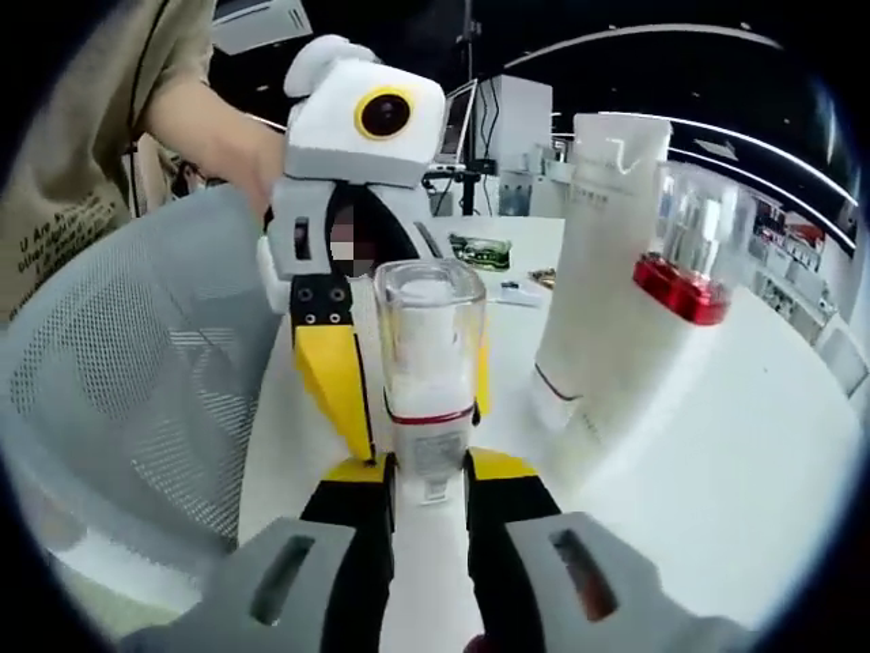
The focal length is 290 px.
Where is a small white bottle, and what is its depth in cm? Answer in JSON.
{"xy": [430, 299], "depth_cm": 6.9}
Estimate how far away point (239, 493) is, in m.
0.126
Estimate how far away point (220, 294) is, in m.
0.272
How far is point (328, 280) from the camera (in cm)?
10.1
